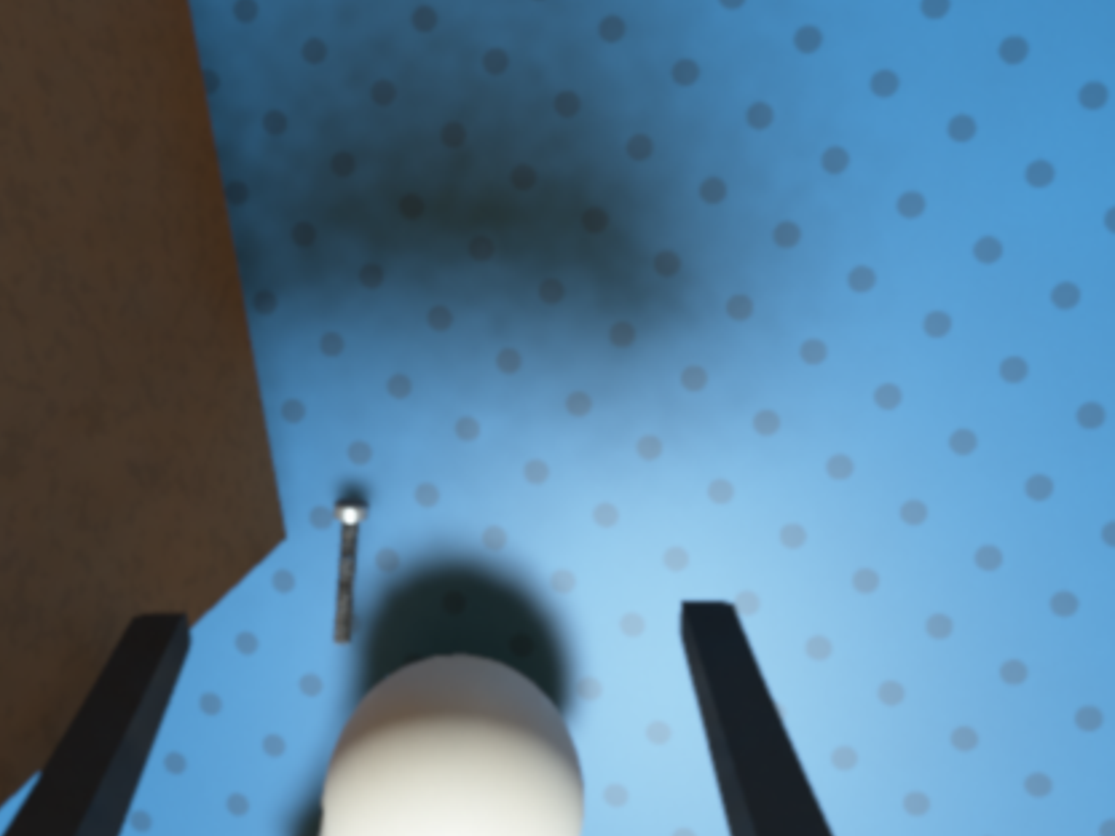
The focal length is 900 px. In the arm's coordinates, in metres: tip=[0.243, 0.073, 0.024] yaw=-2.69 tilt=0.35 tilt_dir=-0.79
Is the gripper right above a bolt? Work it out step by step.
Bolt: at (347, 561)
Where the gripper would land: (490, 493)
Error right in the image: about -0.031 m
Error up in the image: about -0.013 m
Image right, in the arm's axes = (cos(yaw), sin(yaw)) = (cos(-2.69), sin(-2.69)) = (-0.900, -0.436)
Image up, in the arm's axes = (-sin(yaw), cos(yaw)) = (0.436, -0.900)
Move = error right * image right + error up * image up = -0.031 * (-0.900, -0.436) + (-0.013) * (0.436, -0.900) = (0.022, 0.025) m
Target = tip + move = (0.243, 0.073) + (0.022, 0.025) = (0.265, 0.098) m
Distance to move = sqrt(0.022^2 + 0.025^2) = 0.033 m
Lined up (within 0.02 m)? 0.033 >= 0.02, so no
